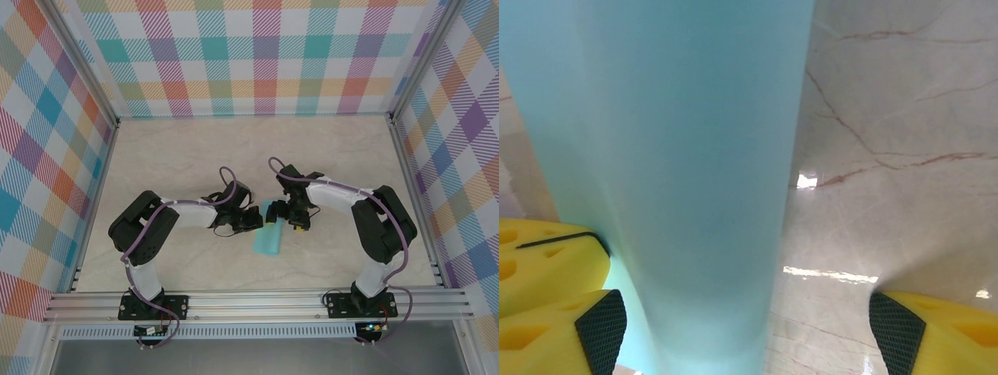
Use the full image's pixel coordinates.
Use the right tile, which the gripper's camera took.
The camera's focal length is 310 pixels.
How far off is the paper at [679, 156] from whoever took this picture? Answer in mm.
I'd estimate 74 millimeters.
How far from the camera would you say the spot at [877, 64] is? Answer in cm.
About 6 centimeters.
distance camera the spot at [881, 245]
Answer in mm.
Approximately 80 millimeters.
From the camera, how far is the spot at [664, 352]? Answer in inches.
Maybe 5 inches.
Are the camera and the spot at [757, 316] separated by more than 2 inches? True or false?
True.
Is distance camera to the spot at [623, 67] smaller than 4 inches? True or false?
True.
